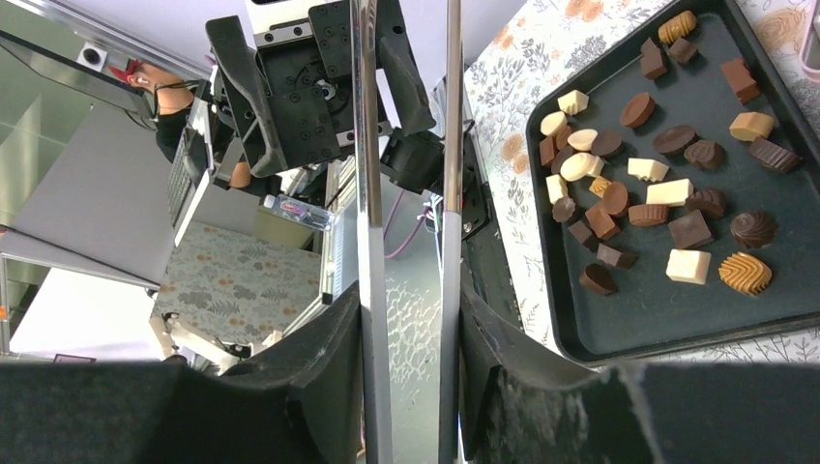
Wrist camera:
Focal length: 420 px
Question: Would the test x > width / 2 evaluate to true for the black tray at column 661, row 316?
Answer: yes

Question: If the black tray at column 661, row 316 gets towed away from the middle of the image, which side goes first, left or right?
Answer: right

